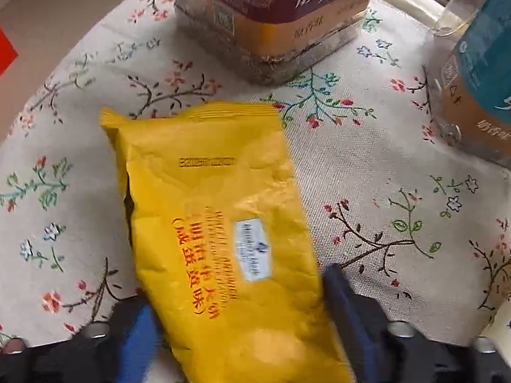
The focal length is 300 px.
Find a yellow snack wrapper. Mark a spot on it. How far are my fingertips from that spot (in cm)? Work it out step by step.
Where the fingertips would meet: pixel (248, 275), depth ≈ 13.1 cm
Yellow snack wrapper: pixel (226, 269), depth ≈ 9.8 cm
Forward = object depth − fingertip depth = 9.8 − 13.1 = -3.3 cm
Right of the fingertips ≈ -0.7 cm
Down from the fingertips ≈ -1.1 cm
Total distance = √(forward² + right² + down²) = √((-3.3)² + (-0.7)² + (-1.1)²) = 3.5 cm
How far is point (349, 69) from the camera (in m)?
0.15
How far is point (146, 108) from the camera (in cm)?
14.2
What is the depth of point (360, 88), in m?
0.15
